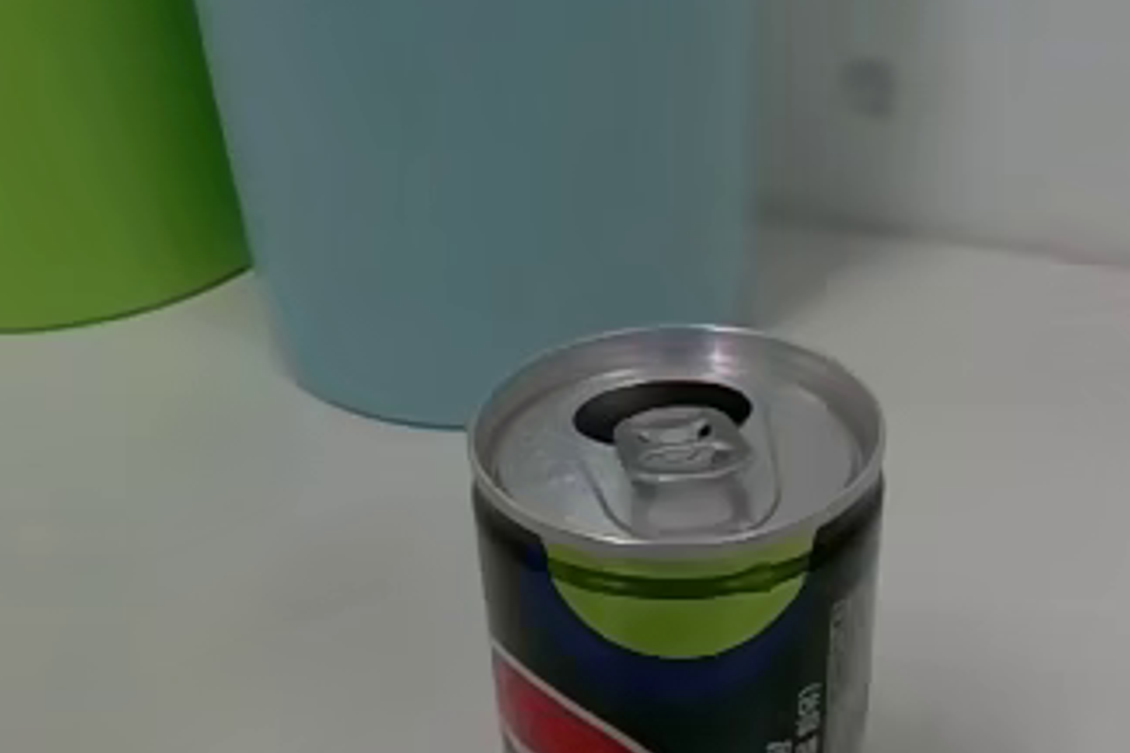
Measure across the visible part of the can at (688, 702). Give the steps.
Actual span ≈ 4.8 cm
Endpoints: (500, 702), (866, 702)
Span in pixels = 866 - 500 = 366 px
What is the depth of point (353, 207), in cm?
34.5
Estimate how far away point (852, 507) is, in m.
0.160
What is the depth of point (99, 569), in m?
0.332
